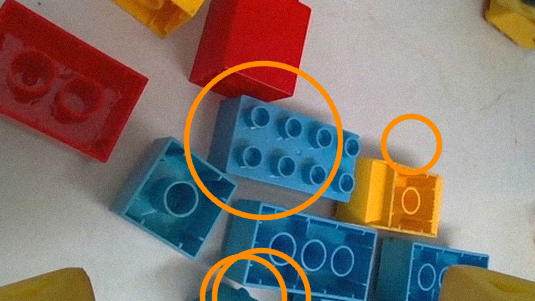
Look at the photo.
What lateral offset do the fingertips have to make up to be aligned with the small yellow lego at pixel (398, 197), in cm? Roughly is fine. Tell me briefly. For the small yellow lego at pixel (398, 197): 7 cm right.
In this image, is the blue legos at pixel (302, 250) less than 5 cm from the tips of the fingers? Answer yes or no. No
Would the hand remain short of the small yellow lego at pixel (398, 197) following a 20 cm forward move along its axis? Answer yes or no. No
